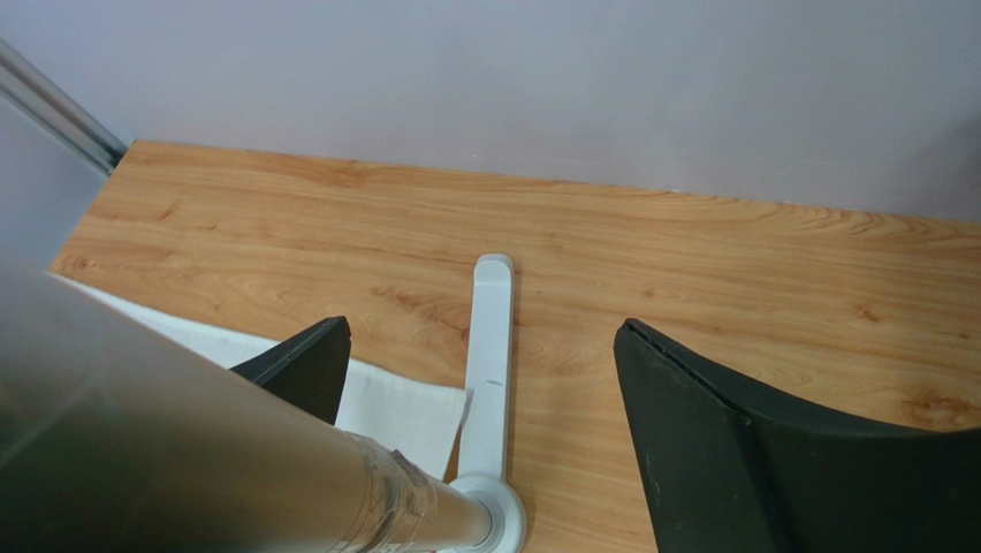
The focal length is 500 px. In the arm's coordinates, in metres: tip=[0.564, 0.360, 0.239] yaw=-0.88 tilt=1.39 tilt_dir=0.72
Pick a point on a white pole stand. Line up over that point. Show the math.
White pole stand: pixel (481, 484)
Spot straight below the gripper: (533, 452)
Gap right in the image ≈ -0.031 m
Gap up in the image ≈ -0.024 m
Image right, in the arm's axes = (cos(yaw), sin(yaw)) = (cos(-0.88), sin(-0.88)) = (0.637, -0.771)
Image up, in the arm's axes = (-sin(yaw), cos(yaw)) = (0.771, 0.637)
Move = gap right × image right + gap up × image up = -0.031 × (0.637, -0.771) + (-0.024) × (0.771, 0.637) = (-0.038, 0.009) m
Target = tip + move = (0.564, 0.360) + (-0.038, 0.009) = (0.526, 0.369) m
Distance to move = √((-0.038)² + 0.009²) = 0.039 m
Lined up before the move (within 0.02 m)? 0.039 ≥ 0.02, so no
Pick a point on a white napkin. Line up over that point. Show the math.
White napkin: pixel (413, 426)
Spot straight below the gripper: (533, 452)
Gap right in the image ≈ -0.085 m
Gap up in the image ≈ 0.018 m
Image right, in the arm's axes = (cos(yaw), sin(yaw)) = (cos(-0.88), sin(-0.88)) = (0.637, -0.771)
Image up, in the arm's axes = (-sin(yaw), cos(yaw)) = (0.771, 0.637)
Move = gap right × image right + gap up × image up = -0.085 × (0.637, -0.771) + 0.018 × (0.771, 0.637) = (-0.040, 0.077) m
Target = tip + move = (0.564, 0.360) + (-0.040, 0.077) = (0.524, 0.437) m
Distance to move = √((-0.040)² + 0.077²) = 0.087 m
Lined up before the move (within 0.02 m)? 0.087 ≥ 0.02, so no
